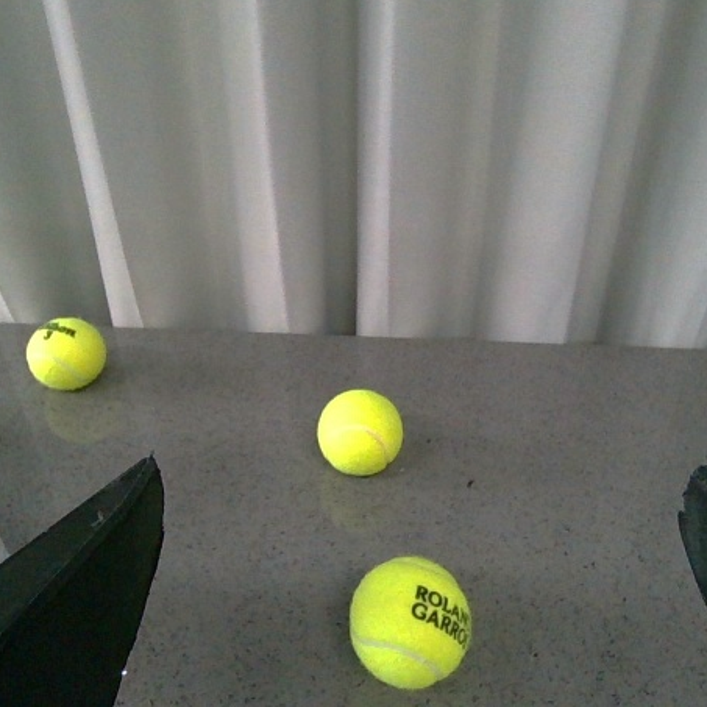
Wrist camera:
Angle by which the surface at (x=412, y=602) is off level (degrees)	16
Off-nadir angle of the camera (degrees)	60
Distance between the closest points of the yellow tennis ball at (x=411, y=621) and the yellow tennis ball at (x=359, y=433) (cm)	12.9
